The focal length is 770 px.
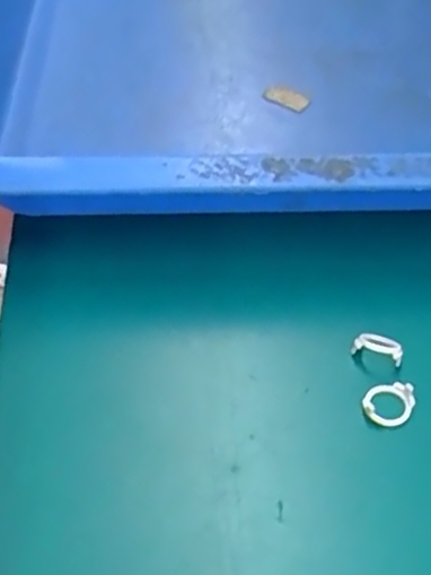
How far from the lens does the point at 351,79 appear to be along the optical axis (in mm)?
607

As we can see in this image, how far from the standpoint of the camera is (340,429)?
12.27 inches

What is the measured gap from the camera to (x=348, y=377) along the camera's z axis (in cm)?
30.4

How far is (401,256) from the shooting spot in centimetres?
29.2

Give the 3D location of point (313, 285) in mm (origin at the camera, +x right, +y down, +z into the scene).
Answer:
(38, -1, 295)

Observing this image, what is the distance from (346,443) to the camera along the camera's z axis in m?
0.315

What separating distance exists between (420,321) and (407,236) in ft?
0.114

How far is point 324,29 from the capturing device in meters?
0.602

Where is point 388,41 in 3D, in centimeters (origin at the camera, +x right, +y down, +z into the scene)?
(12.3, -17.5, 54.2)

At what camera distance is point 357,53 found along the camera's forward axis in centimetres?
58.3

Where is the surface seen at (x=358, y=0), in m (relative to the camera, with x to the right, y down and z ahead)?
(0.104, -0.209, 0.557)

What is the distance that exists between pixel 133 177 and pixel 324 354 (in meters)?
0.105

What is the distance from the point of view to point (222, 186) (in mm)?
253

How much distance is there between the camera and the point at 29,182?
9.92 inches

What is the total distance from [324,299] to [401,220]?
42 millimetres
